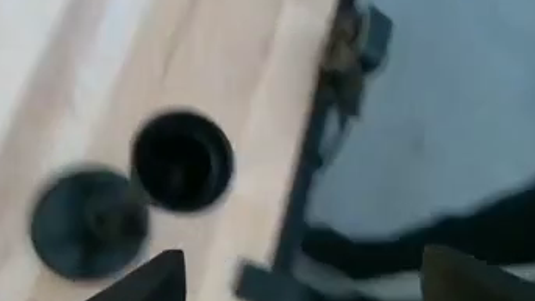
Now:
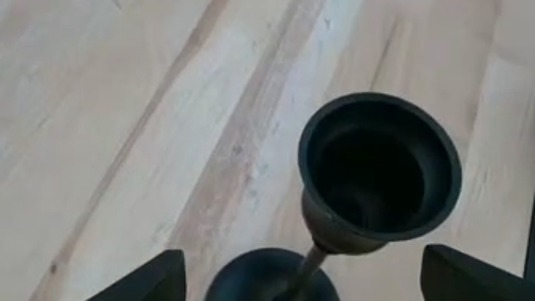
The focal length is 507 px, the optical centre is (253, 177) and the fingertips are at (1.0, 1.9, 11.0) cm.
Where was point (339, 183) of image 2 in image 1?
[156, 158]
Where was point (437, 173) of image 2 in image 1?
[220, 167]
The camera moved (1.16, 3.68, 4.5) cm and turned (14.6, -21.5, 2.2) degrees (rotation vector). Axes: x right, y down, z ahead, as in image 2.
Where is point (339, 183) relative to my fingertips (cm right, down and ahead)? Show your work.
In image 1: (156, 158)
Lens distortion: small
Without the rotation = (156, 158) rotated by (-14.6, 21.5, -2.2) degrees = (351, 291)
Shift in y = 291 - 183 = 108 px
Pixels from centre = 291 - 177 = 114 px
Depth = (focal length * move down - pixels from centre * move ahead) / shift = (507 * 3.68 - 114 * 4.5) / 108 = (1865.76 - 513) / 108 = 1352.76 / 108 = 12.5 cm
Right of the camera = (x - centre x) * depth / focal length = (339 - 253) * 12.5 / 507 = 2.1 cm
Down from the camera = (y - centre y) * depth / focal length = (183 - 177) * 12.5 / 507 = 0.1 cm
Offset = (right, down, depth) - fingertips = (2.1, 0.1, 12.5) - (1.0, 1.9, 11.0) = (1.1, -1.8, 1.5) cm
Would closing now pinch that exact spot? no
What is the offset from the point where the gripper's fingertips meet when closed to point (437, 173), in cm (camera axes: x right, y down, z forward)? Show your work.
In image 1: (220, 167)
Lens distortion: small
Without the rotation = (220, 167) rotated by (-14.6, 21.5, -2.2) degrees = (421, 300)
Shift in y = 300 - 173 = 127 px
Pixels from centre = 300 - 177 = 123 px
Depth = (focal length * move down - pixels from centre * move ahead) / shift = (507 * 3.68 - 123 * 4.5) / 127 = (1865.76 - 553.5) / 127 = 1312.26 / 127 = 10.3 cm
Right of the camera = (x - centre x) * depth / focal length = (437 - 253) * 10.3 / 507 = 3.7 cm
Down from the camera = (y - centre y) * depth / focal length = (173 - 177) * 10.3 / 507 = -0.1 cm
Offset = (right, down, depth) - fingertips = (3.7, -0.1, 10.3) - (1.0, 1.9, 11.0) = (2.7, -2.0, -0.7) cm
Would closing now pinch that exact spot? no
